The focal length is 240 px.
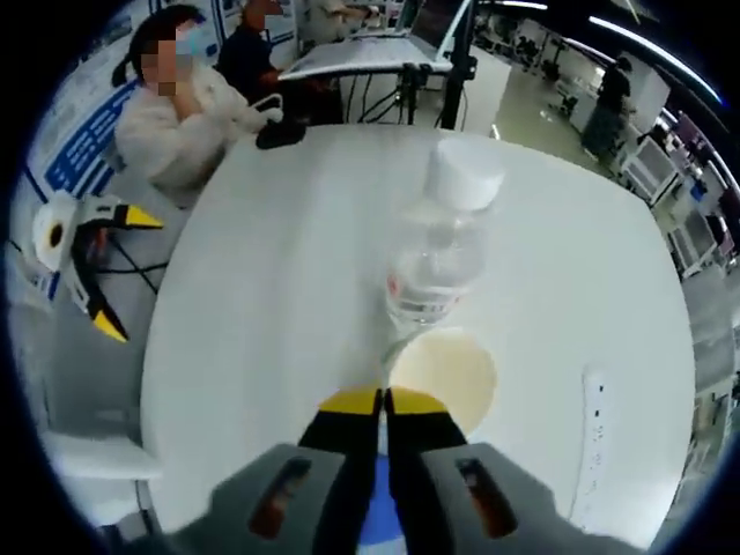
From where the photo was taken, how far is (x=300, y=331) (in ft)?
0.750

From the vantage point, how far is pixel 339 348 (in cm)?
22.3

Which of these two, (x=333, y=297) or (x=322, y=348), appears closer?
(x=322, y=348)

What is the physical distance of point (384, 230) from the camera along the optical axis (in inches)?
11.15

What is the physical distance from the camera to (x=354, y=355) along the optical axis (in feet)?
0.723

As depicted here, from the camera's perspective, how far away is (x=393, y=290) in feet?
0.532

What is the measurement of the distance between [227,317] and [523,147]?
0.605m

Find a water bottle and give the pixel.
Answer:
(443, 243)

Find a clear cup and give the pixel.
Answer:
(445, 368)

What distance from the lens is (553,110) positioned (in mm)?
2542

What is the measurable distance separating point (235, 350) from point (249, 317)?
4.0 centimetres

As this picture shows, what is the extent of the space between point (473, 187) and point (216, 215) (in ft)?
1.181

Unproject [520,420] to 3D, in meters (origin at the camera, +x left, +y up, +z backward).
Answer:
(-0.144, -0.144, -0.189)

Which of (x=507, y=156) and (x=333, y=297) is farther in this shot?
(x=507, y=156)

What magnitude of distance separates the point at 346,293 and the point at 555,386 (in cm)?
26.0

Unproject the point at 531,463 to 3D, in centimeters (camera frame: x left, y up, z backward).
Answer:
(-16.1, -19.5, -16.5)

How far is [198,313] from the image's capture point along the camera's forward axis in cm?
23.0

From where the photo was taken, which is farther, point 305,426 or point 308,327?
point 308,327

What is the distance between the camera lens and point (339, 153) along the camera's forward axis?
1.156 feet
